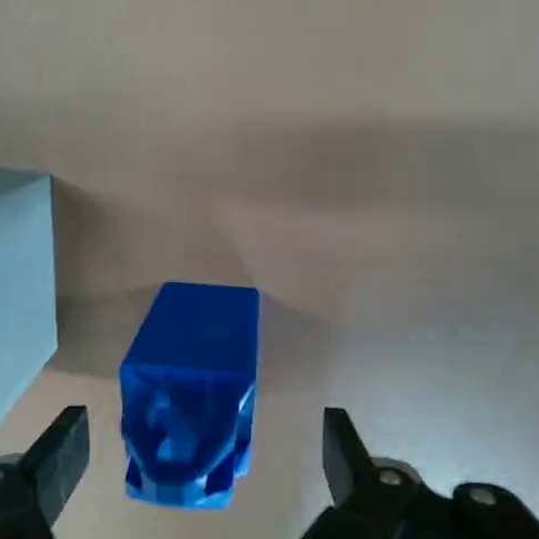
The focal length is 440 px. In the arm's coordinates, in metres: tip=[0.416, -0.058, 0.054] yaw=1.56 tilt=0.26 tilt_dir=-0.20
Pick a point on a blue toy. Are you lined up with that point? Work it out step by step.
Blue toy: pixel (189, 387)
Where the gripper would land: (207, 416)
Error right in the picture ≈ -0.004 m
Error up in the picture ≈ 0.022 m
Picture right, in the arm's axes = (cos(yaw), sin(yaw)) = (cos(1.56), sin(1.56)) = (0.011, 1.000)
Picture up, in the arm's axes = (-sin(yaw), cos(yaw)) = (-1.000, 0.011)
Move = error right · picture right + error up · picture up = -0.004 · (0.011, 1.000) + 0.022 · (-1.000, 0.011) = (-0.022, -0.004) m
Goal = tip + move = (0.416, -0.058) + (-0.022, -0.004) = (0.394, -0.062) m
Length of the move = √((-0.022)² + (-0.004)²) = 0.022 m
Lined up (within 0.02 m)? 0.022 ≥ 0.02, so no
